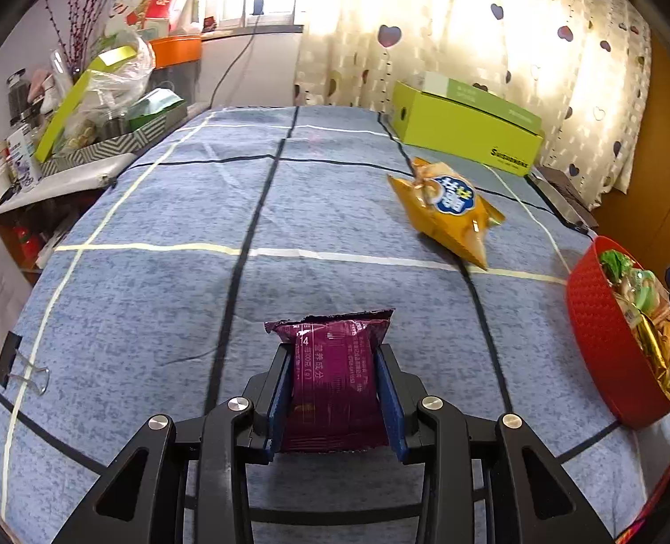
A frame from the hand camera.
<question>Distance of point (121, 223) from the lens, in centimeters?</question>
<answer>19.1 cm</answer>
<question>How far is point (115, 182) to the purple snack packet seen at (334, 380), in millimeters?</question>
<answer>347 mm</answer>
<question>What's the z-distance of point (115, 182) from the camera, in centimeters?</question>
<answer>24.4 cm</answer>
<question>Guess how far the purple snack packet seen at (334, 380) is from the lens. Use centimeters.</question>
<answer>9.6 cm</answer>
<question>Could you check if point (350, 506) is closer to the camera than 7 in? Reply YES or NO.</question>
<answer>YES</answer>
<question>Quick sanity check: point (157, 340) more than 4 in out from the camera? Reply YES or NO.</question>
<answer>YES</answer>
